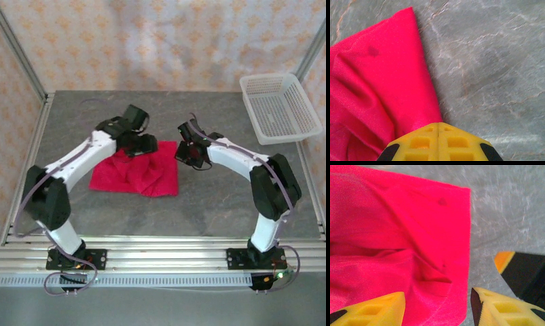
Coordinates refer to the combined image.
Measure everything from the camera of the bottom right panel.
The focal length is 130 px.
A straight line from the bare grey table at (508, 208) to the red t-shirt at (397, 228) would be two hundred thirty-six millimetres long.
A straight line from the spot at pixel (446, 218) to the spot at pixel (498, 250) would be one hundred forty-six millimetres long.
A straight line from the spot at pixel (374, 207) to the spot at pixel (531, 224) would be three hundred forty-one millimetres long.
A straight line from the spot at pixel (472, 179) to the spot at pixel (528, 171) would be one hundred fifty-one millimetres long.
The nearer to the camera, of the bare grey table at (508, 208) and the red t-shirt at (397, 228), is the red t-shirt.
